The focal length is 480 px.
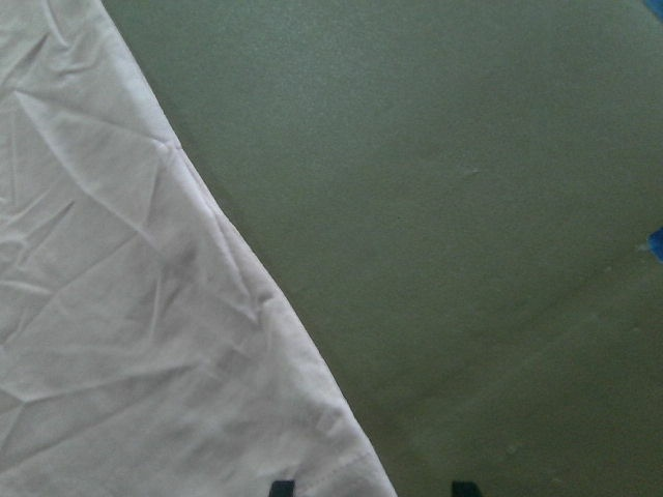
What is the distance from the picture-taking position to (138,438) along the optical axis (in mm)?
171

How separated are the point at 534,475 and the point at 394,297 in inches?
2.76

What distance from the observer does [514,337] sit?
157mm

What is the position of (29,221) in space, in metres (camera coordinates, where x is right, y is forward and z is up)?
(-0.122, 0.193, 0.010)

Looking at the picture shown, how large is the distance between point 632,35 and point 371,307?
131mm

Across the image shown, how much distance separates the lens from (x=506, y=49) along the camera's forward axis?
0.172 meters

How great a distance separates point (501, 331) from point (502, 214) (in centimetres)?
3.9

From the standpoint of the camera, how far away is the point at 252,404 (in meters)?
0.166

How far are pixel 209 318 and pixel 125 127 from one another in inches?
3.35

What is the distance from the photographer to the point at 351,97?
17.9 cm

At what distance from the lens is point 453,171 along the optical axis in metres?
0.168

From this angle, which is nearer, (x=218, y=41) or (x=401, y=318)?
(x=401, y=318)

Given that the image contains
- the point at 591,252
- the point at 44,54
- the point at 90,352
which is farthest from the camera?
the point at 44,54

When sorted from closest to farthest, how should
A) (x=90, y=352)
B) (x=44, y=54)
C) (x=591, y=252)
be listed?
(x=591, y=252), (x=90, y=352), (x=44, y=54)

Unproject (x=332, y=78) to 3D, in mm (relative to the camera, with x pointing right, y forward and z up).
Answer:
(0, 181, 64)

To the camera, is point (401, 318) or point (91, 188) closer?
point (401, 318)

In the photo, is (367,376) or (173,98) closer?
(367,376)

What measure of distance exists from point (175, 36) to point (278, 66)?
4.7 centimetres

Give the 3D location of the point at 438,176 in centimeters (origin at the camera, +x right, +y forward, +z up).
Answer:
(3.7, 16.9, 2.5)

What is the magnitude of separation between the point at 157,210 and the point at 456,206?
0.111 m

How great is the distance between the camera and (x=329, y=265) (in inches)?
6.71

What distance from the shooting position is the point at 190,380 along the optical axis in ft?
0.563

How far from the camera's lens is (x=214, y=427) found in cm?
16.7
